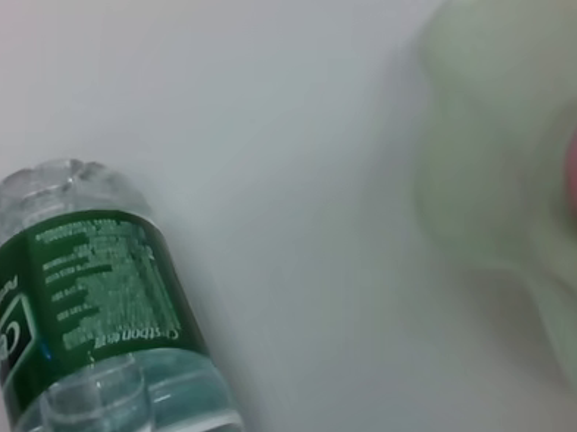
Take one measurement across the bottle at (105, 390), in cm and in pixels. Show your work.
Actual size: about 5.6 cm
Edges: (8, 413), (214, 366)
Size in the image = sqrt((214 - 8)^2 + (413 - 366)^2) = 211 px
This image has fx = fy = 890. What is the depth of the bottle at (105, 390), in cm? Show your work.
Depth = focal length * actual size / size in the image = 890 * 5.6 / 211 = 23.6 cm
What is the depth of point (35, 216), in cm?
26.3
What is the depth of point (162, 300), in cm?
25.3
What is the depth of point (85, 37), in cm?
39.5
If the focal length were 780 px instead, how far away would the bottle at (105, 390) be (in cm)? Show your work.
Depth = focal length * actual size / size in the image = 780 * 5.6 / 211 = 20.7 cm
